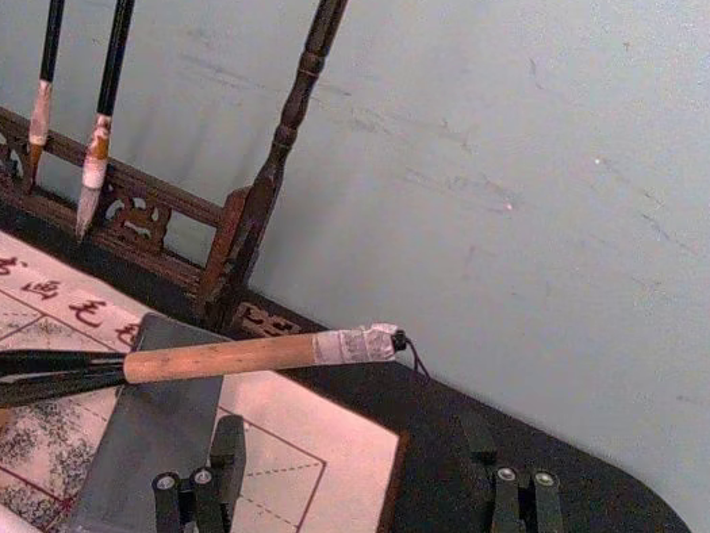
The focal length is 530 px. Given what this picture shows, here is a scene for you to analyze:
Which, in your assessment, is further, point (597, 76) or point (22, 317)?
point (597, 76)

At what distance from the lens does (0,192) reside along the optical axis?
0.329 metres

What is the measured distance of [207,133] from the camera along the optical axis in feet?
1.390

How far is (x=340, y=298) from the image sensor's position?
1.472 ft

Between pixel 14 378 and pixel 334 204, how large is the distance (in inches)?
10.09

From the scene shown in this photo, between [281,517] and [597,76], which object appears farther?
[597,76]

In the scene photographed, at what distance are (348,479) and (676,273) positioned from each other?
266 millimetres

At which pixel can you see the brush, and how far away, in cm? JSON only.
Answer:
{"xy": [222, 357], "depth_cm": 21.1}

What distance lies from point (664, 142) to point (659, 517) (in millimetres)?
262

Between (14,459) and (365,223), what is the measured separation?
275mm

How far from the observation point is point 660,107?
345mm

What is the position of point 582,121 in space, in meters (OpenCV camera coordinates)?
(0.150, -0.096, 0.358)

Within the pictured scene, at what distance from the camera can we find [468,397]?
0.443 metres

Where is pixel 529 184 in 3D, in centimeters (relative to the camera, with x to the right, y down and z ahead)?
(12.2, -5.8, 38.1)

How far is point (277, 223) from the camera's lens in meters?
0.438

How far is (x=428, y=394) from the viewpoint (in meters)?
0.425

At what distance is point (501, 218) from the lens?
0.394 meters

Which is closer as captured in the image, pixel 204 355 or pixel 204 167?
pixel 204 355
